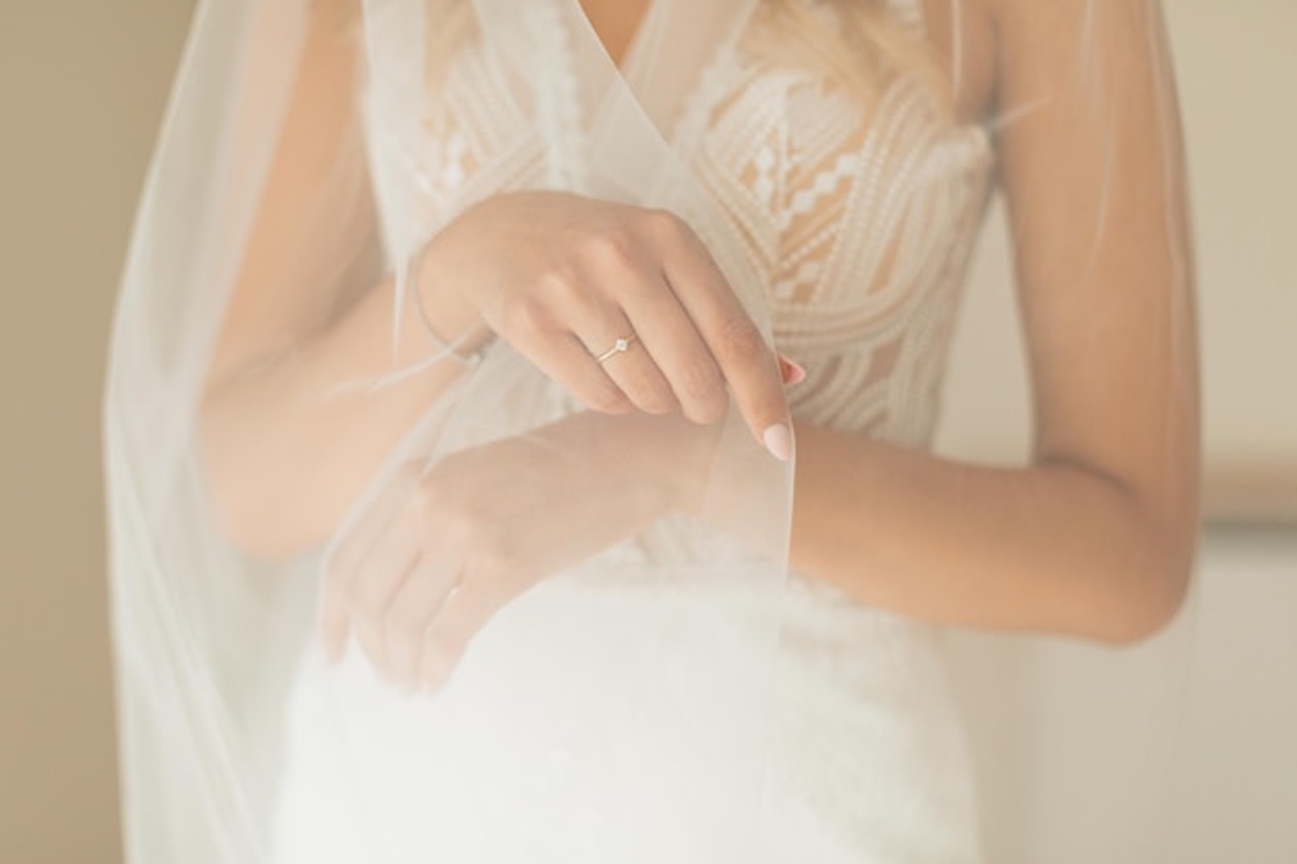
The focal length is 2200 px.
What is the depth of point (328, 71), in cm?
98.2
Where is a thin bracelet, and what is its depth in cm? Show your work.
Pixel: (427, 322)
Edge pixels: (407, 268), (469, 367)
Span in the image = √((469 - 407)² + (367 - 268)²) = 117 px
Actual span ≈ 5.0 cm
Distance from the camera = focal length · actual span / span in the image = 2200 · 5.0 / 117 = 94.0 cm
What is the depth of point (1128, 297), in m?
1.02
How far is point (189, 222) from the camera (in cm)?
101.6
